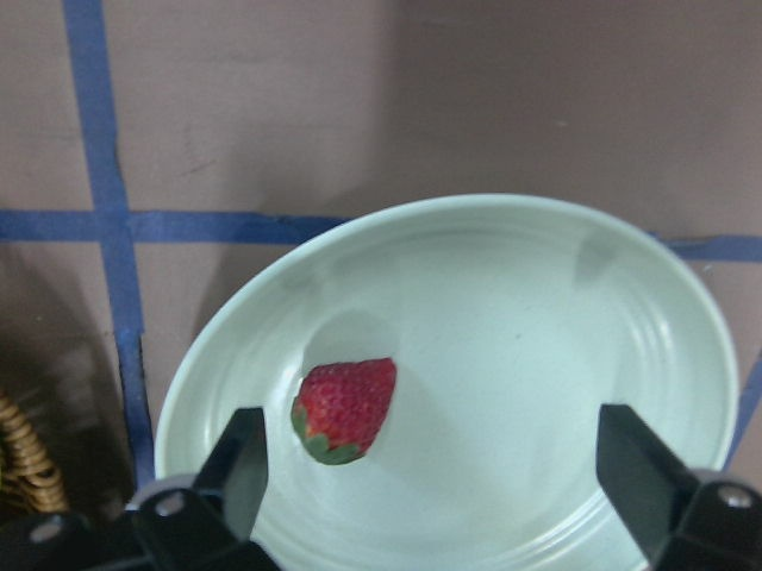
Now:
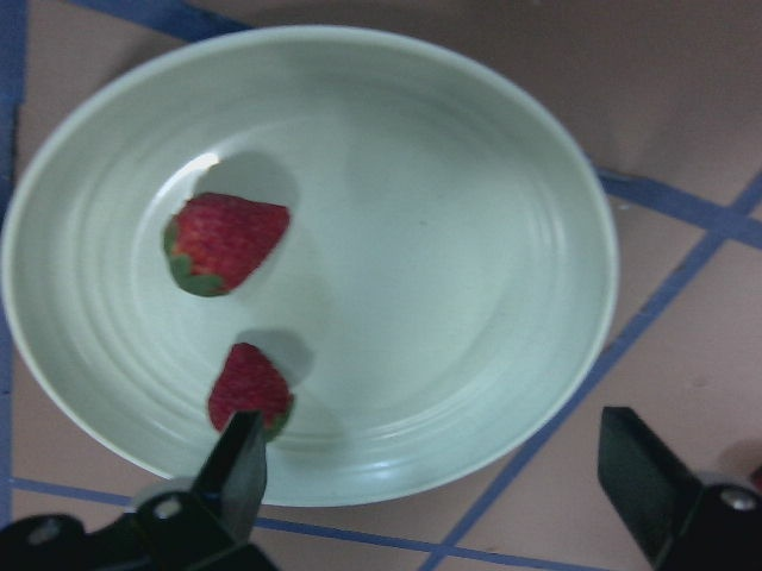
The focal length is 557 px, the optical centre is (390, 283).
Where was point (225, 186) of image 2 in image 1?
[331, 354]
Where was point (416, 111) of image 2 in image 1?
[484, 242]
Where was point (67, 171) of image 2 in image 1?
[196, 383]
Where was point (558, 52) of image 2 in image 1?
[599, 151]
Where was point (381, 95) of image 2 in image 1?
[450, 239]
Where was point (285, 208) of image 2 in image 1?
[389, 359]
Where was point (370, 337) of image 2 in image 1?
[496, 455]
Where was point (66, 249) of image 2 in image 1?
[203, 449]
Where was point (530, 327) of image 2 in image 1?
[654, 406]
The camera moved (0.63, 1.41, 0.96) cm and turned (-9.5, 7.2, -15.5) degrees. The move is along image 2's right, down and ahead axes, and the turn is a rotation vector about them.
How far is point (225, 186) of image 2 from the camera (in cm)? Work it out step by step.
Same point in image 1: (331, 354)
Lens distortion: small
With the camera's turn undone = (331, 354) rotated by (9.5, -7.2, 15.5) degrees = (255, 235)
Disparity in y = 235 - 186 = 49 px
Pixels from centre = 235 - 283 = -48 px
Depth = (focal length * move down - pixels from centre * move ahead) / disparity = (557 * 1.41 - (-48) * 0.96) / 49 = (785.37 - (-46.08)) / 49 = 831.45 / 49 = 17.0 cm
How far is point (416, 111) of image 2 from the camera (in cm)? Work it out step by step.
Same point in image 1: (484, 242)
Lens distortion: small
With the camera's turn undone = (484, 242) rotated by (9.5, -7.2, 15.5) degrees = (435, 167)
Disparity in y = 167 - 111 = 56 px
Pixels from centre = 167 - 283 = -116 px
Depth = (focal length * move down - pixels from centre * move ahead) / disparity = (557 * 1.41 - (-116) * 0.96) / 56 = (785.37 - (-111.36)) / 56 = 896.73 / 56 = 16.0 cm
